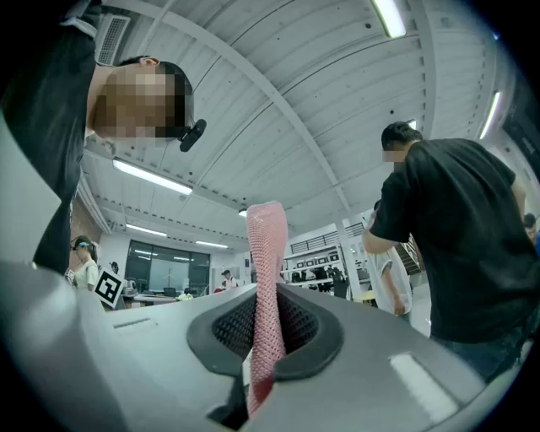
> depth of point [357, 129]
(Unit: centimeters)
roughly 138.0 cm
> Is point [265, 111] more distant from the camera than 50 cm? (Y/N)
Y
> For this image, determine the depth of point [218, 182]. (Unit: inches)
roughly 84.6 in
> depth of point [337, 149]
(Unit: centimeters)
roughly 171.3 cm
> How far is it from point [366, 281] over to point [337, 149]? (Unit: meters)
roughly 3.301 m
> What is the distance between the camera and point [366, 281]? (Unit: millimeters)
roughly 2735 mm
